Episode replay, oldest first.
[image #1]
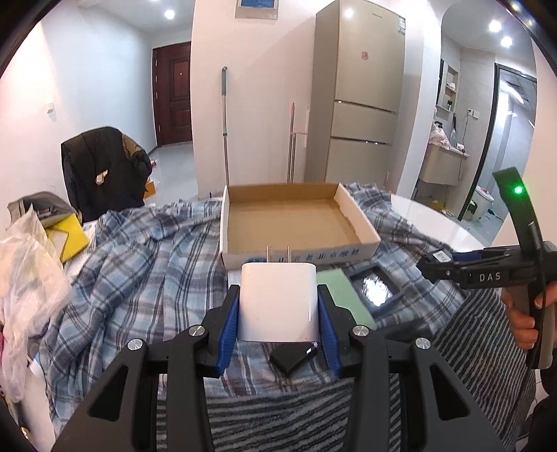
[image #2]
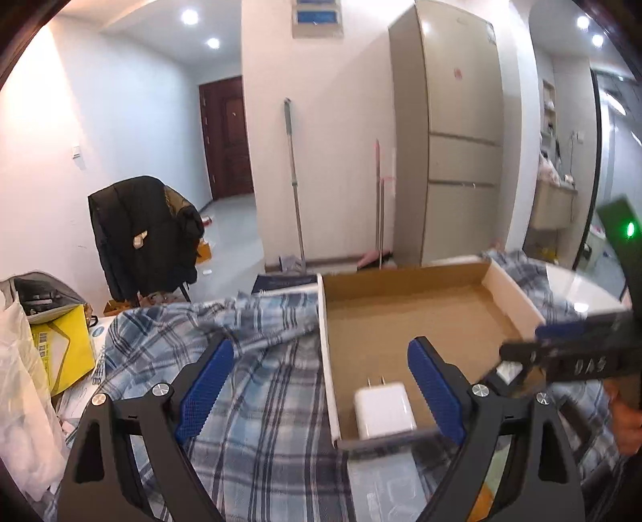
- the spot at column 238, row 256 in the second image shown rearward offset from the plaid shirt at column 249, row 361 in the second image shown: 1.88 m
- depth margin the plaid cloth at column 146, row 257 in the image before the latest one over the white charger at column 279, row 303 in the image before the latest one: 0.19 m
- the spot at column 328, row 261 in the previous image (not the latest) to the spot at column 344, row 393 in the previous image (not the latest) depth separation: 0.17 m
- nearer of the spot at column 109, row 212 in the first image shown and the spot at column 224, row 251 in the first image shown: The spot at column 224, row 251 in the first image shown
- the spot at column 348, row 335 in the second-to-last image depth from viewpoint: 0.07 m
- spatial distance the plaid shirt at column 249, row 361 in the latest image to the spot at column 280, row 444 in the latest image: 0.09 m
